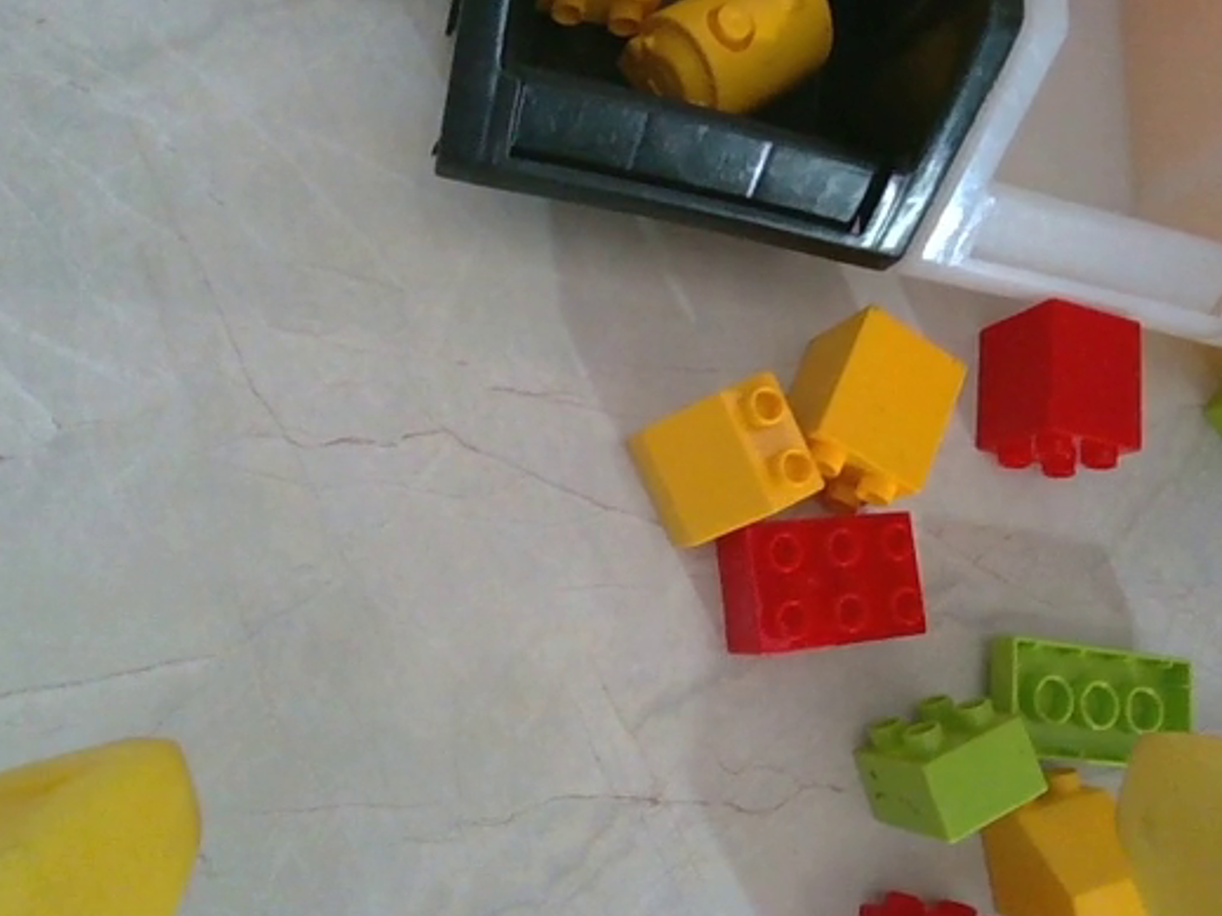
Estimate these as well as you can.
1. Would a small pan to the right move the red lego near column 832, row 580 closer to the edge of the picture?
no
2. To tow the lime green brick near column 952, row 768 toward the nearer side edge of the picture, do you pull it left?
no
